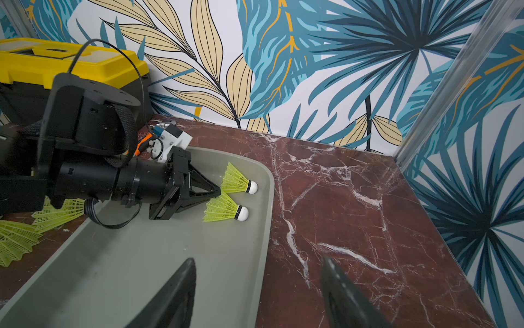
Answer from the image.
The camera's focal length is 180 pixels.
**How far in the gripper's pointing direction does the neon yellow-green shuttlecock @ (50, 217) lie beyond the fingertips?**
That'd be 16.1 centimeters.

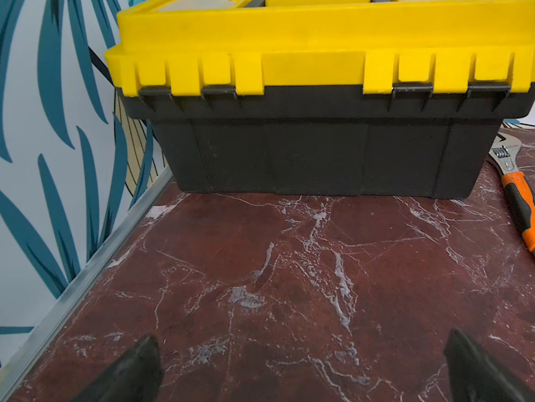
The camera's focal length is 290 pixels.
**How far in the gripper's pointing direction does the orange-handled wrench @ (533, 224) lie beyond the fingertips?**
That'd be 16.2 centimeters.

